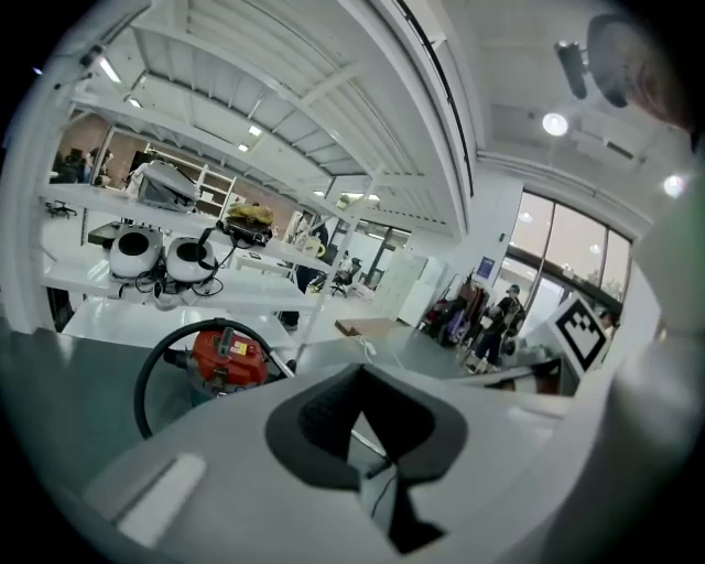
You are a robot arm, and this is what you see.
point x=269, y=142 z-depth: 9 ft
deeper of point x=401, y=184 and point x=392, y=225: point x=392, y=225
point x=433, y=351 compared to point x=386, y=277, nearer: point x=433, y=351
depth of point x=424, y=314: 12 ft
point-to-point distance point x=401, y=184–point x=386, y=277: 8 ft
